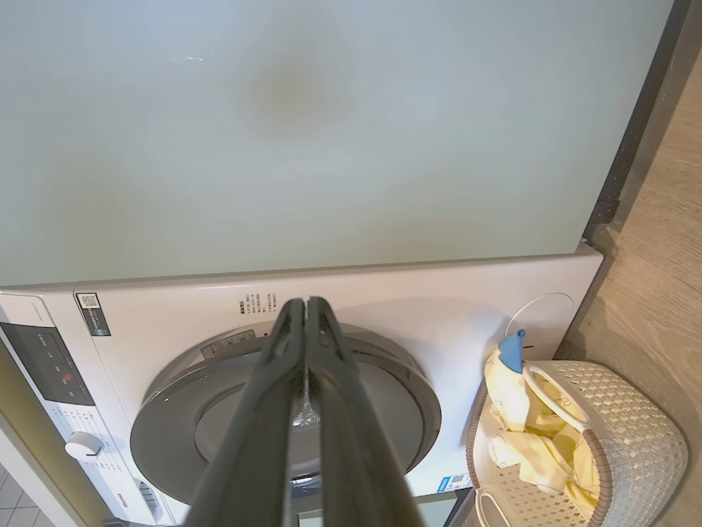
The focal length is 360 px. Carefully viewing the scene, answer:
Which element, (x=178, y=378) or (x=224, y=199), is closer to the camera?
(x=224, y=199)

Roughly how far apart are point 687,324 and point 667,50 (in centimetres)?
31.1

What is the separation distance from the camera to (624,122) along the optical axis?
1.384 ft

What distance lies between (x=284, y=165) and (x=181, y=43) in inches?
5.40

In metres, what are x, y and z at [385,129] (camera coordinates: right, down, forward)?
(0.033, -0.134, 0.363)

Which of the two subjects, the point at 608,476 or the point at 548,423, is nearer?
the point at 608,476

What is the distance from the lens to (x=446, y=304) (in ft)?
1.638

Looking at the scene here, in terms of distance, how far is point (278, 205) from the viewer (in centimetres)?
37.5

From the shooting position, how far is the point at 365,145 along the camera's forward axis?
1.201ft

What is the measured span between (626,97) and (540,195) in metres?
0.130

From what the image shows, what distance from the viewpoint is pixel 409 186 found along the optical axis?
0.399 meters

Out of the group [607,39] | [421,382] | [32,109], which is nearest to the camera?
[32,109]

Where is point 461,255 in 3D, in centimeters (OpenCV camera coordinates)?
(13.6, -1.0, 46.2)

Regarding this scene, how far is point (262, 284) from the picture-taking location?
416mm

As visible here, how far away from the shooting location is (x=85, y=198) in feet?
1.061

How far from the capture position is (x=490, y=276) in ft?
1.609

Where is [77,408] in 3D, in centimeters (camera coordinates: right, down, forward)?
(-38.9, 20.9, 46.2)

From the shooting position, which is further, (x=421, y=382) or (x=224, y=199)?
(x=421, y=382)

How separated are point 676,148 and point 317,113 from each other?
0.434 m

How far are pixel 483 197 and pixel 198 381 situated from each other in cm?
40.6

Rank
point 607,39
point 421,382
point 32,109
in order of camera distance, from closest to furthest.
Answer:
point 32,109
point 607,39
point 421,382

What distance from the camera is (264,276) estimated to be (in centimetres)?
41.7

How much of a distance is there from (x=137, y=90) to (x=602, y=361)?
2.257 ft
